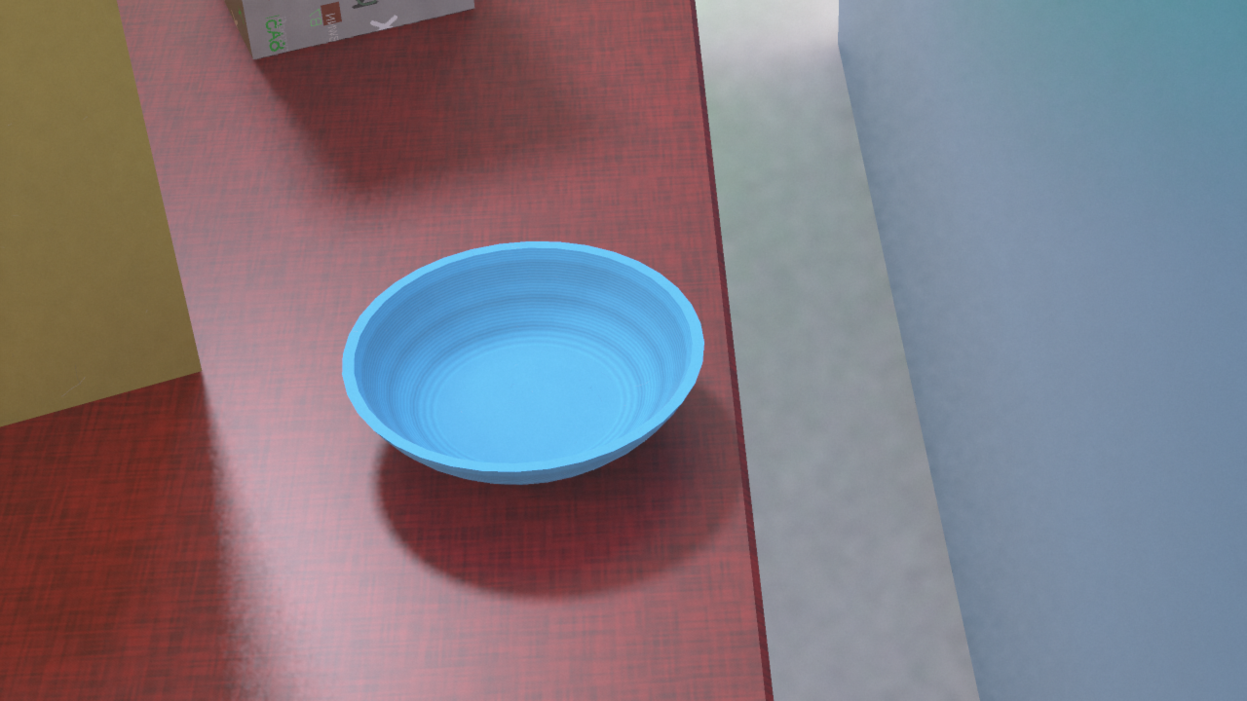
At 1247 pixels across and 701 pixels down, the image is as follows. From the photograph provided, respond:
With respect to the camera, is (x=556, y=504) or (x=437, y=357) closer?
(x=556, y=504)

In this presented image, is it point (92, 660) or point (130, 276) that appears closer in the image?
point (92, 660)

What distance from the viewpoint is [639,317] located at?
0.531 meters

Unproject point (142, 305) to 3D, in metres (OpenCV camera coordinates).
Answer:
(-0.126, -0.012, 0.523)

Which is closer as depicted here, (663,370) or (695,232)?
(663,370)

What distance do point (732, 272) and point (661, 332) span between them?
1.197 metres

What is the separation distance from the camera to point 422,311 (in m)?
0.534

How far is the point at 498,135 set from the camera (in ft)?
2.057

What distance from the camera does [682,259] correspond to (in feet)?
1.879

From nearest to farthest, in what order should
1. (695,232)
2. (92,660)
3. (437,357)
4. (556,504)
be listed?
1. (92,660)
2. (556,504)
3. (437,357)
4. (695,232)

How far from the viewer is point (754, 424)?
1.563 metres

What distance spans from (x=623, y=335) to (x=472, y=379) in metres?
0.042

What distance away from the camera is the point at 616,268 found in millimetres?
536

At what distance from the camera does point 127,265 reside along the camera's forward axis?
514mm

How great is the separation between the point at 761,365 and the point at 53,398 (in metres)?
1.120

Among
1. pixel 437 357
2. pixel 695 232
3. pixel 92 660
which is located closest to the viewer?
pixel 92 660

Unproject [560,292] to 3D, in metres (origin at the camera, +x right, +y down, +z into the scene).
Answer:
(-0.017, -0.016, 0.542)

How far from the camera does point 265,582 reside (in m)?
0.480

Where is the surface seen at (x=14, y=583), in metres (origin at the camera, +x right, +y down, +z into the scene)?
(-0.148, 0.057, 0.483)

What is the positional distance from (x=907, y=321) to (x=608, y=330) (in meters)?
1.086

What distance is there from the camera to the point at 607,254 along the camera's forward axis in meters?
0.538

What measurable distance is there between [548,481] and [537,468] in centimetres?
1.4

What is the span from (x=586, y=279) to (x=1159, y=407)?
0.383 m
